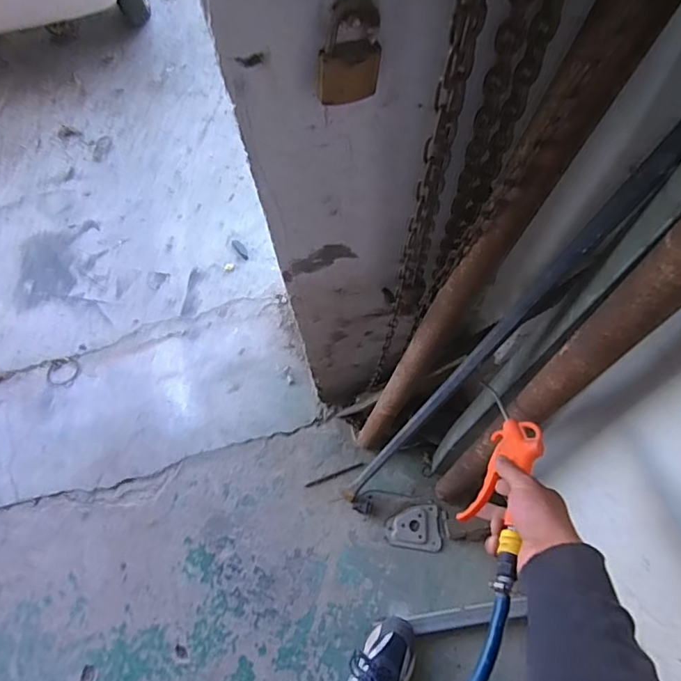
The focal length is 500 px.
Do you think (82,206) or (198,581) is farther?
(82,206)

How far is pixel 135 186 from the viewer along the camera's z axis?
5.309 feet

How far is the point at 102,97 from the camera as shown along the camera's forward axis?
5.998 ft

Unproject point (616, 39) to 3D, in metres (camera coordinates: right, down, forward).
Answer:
(0.169, -0.184, 0.293)

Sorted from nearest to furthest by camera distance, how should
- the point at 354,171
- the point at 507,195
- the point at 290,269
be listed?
the point at 507,195
the point at 354,171
the point at 290,269

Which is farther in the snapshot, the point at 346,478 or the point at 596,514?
the point at 346,478

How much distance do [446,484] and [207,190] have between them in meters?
1.162

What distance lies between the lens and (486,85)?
37.2 centimetres

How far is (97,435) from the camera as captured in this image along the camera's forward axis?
1248 mm

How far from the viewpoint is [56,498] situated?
1.199 m

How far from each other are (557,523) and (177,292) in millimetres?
1216

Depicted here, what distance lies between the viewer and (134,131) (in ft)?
5.714

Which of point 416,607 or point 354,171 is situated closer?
point 354,171

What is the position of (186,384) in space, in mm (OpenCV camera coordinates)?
(-394, 111, 1299)

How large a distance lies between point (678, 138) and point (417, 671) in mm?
1060

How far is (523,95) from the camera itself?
14.85 inches

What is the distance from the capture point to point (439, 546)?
1.136 meters

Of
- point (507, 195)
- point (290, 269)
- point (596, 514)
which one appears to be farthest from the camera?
point (596, 514)

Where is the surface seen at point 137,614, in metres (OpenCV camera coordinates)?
(-0.438, 0.591, 1.110)

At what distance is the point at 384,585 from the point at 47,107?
1.927 meters

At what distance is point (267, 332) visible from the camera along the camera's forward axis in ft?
4.437

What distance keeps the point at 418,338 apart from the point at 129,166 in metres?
1.362

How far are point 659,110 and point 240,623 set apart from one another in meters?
1.162
